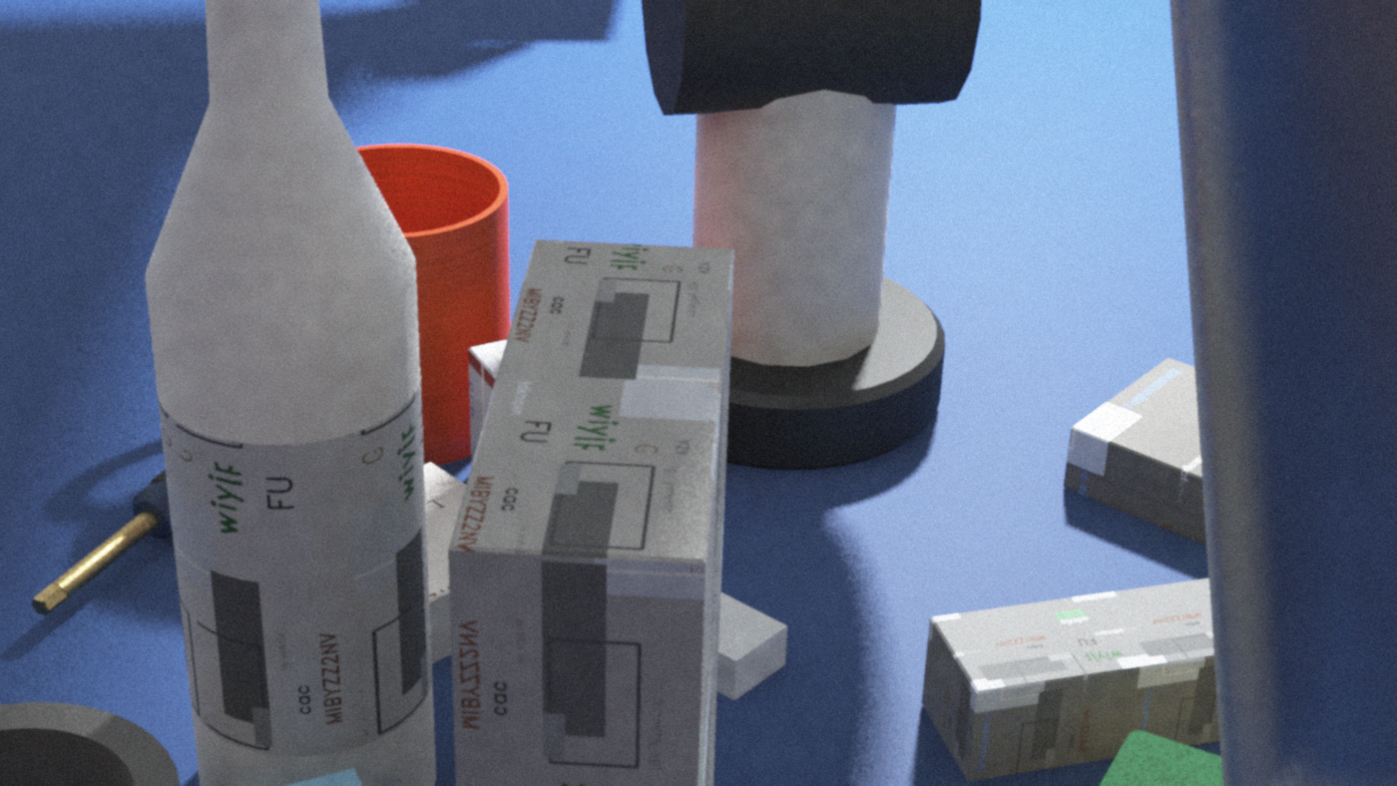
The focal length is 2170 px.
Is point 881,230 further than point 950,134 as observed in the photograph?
No

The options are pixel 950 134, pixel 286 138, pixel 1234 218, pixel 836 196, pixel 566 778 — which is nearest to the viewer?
pixel 1234 218

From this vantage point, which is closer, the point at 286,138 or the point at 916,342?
the point at 286,138

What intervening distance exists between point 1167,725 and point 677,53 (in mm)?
305

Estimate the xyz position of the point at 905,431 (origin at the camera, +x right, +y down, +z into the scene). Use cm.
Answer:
(8.6, 1.6, 90.0)

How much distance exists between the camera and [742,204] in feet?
2.837

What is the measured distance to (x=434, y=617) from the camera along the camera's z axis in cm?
75.8

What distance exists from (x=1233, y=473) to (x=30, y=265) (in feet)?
2.414

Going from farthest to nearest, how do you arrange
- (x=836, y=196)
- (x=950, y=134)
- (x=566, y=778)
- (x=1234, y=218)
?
(x=950, y=134)
(x=836, y=196)
(x=566, y=778)
(x=1234, y=218)

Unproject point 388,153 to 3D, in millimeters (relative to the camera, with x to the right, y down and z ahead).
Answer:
(-129, -100, 907)

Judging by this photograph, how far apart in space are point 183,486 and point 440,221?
1.029 feet

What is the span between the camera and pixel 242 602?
0.633 metres

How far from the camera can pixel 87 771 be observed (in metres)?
0.659

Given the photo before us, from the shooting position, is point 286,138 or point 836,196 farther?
point 836,196

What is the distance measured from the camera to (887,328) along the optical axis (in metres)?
0.925

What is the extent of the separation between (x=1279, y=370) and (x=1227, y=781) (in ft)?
0.372

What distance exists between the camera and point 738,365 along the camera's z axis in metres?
0.892

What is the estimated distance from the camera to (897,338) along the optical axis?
3.008ft

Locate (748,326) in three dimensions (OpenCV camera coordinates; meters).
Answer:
(0.021, -0.027, 0.889)

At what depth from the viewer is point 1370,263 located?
39.6 cm

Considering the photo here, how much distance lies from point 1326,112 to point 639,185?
76.2cm

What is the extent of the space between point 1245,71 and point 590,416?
0.645 feet

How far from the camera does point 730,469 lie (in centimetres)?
88.8
